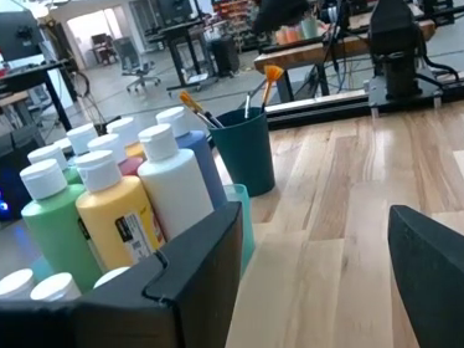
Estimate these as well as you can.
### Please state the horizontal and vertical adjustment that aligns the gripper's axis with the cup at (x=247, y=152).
It's 0.055 m left and 0.101 m down.

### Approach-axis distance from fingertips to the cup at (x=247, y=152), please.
Still 0.357 m.

